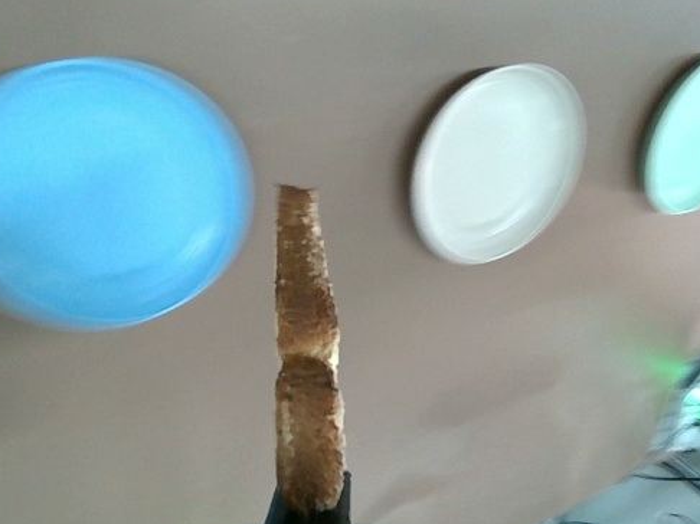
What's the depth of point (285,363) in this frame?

About 13.1 centimetres

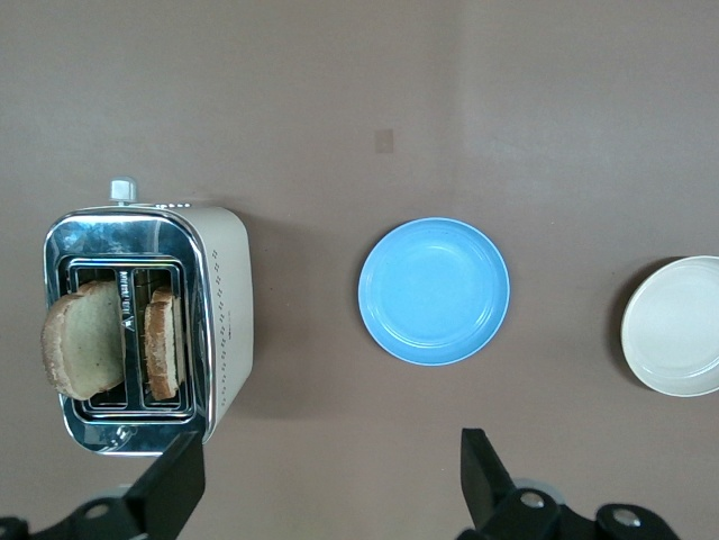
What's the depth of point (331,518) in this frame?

About 65.2 centimetres

